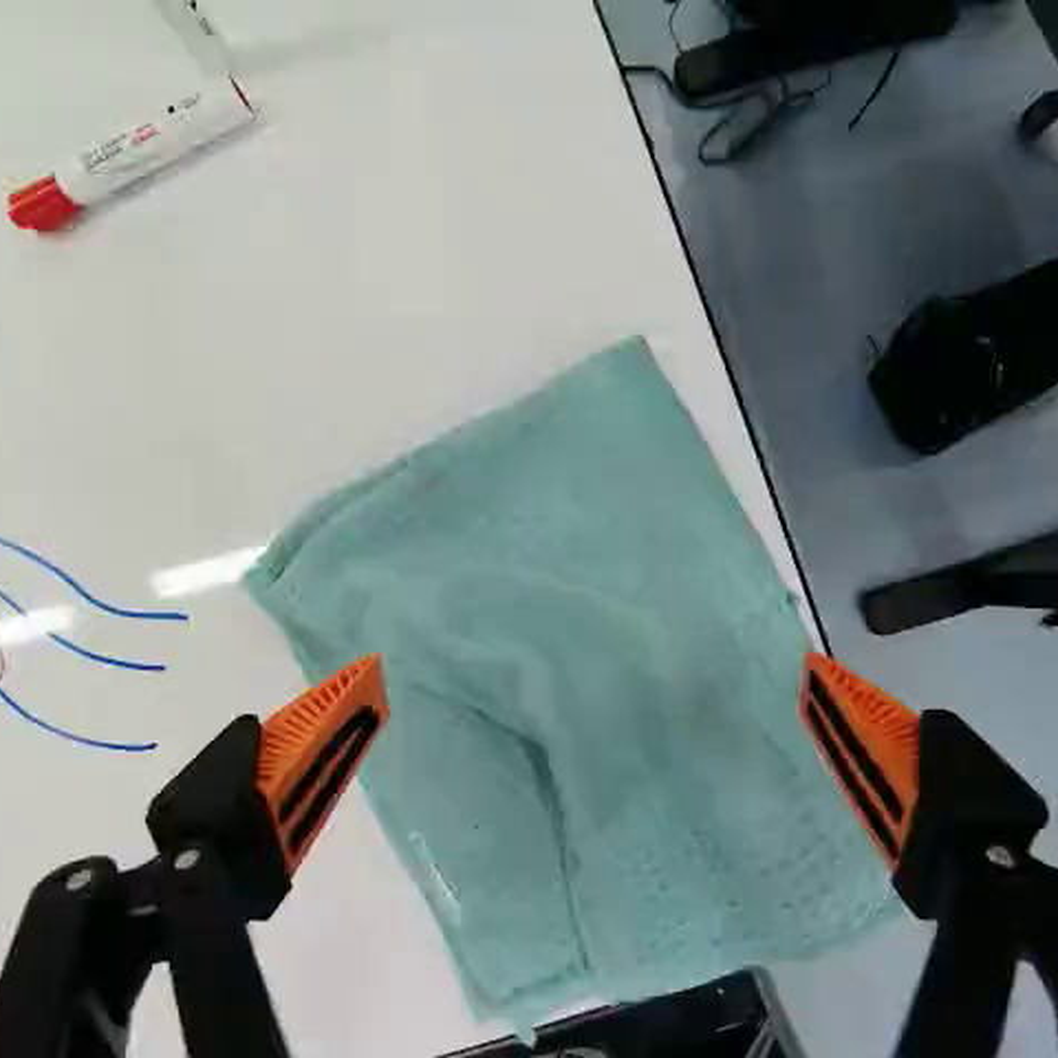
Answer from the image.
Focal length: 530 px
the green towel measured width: 0.198 metres.
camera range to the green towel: 0.210 metres.
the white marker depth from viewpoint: 0.233 metres.
